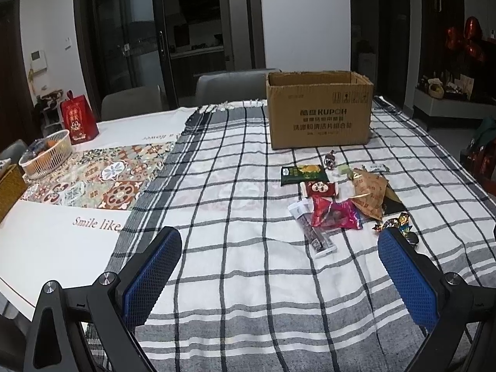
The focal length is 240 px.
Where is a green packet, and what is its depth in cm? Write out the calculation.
Location: (304, 173)
Edges: (280, 176), (325, 172)
Size in pixels = sqrt((325 - 280)^2 + (176 - 172)^2) = 45 px
Real size ≈ 8.8 cm
Depth = focal length * real size / size in pixels = 240 * 8.8 / 45 = 46.9 cm
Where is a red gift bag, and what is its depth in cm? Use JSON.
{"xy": [78, 121], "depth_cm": 67.3}
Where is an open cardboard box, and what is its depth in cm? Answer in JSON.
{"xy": [319, 111], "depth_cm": 49.9}
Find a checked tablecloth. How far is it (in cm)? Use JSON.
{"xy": [243, 265], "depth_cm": 29.4}
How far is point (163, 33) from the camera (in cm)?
142.7
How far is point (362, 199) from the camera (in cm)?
34.7
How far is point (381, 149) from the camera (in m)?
0.53
